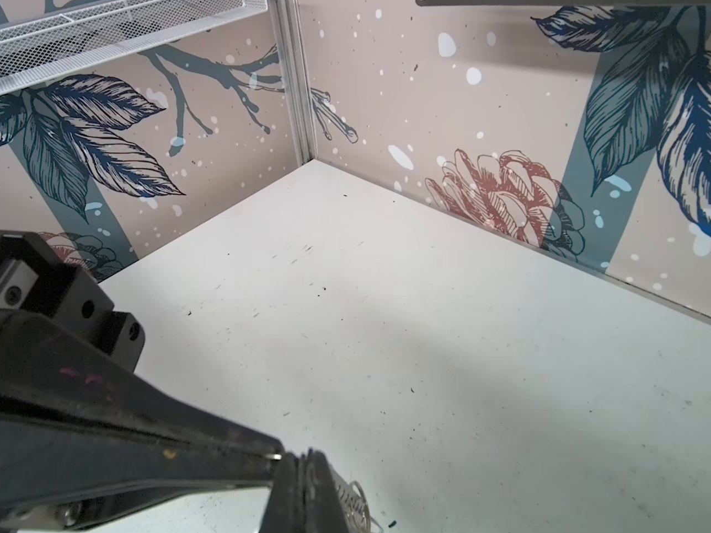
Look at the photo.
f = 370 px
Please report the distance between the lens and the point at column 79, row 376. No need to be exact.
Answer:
0.09 meters
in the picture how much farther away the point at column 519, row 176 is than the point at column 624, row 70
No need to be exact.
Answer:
0.14 meters
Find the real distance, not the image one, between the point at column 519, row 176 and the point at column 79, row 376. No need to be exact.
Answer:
0.62 meters
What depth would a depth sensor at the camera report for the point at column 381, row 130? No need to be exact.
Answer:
0.74 meters
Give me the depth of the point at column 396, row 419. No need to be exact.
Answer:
0.42 meters
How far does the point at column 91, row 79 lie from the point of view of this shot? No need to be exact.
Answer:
0.55 meters
